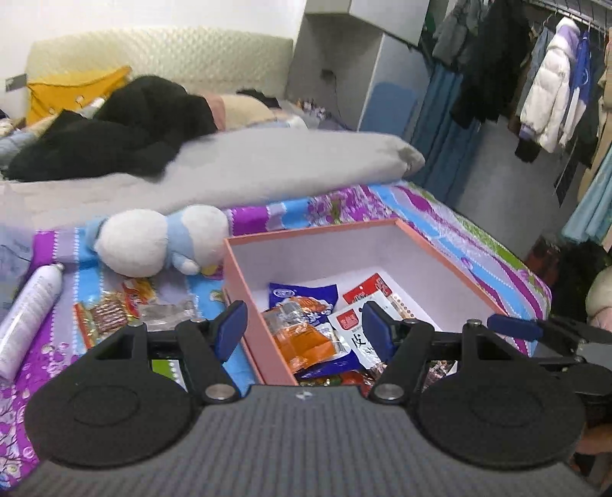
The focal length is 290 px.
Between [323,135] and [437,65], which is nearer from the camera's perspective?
[323,135]

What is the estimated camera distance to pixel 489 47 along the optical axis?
0.95 m

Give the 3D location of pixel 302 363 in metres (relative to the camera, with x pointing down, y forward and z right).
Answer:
(0.149, 0.327, -0.004)

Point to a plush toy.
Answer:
(153, 241)

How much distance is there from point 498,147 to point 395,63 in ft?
3.44

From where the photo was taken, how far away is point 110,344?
7.2 centimetres

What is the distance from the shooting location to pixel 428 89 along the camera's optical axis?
2.05 m

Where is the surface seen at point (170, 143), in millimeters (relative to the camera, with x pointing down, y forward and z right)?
(-277, 720, -386)

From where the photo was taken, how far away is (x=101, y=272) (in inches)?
15.75

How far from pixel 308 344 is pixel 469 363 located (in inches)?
11.42

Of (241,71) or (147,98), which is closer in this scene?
(147,98)

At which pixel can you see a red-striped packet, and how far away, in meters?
(111, 310), 0.351 meters

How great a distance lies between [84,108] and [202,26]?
101.8 centimetres

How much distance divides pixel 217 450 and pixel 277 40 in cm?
211.5

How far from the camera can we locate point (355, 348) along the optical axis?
38.0cm

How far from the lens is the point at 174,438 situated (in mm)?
42

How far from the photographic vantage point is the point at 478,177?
2.06 m

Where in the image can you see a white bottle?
(29,314)

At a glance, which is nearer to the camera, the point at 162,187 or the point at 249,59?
the point at 162,187

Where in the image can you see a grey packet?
[168,312]

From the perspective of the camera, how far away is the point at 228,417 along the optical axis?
0.05 meters
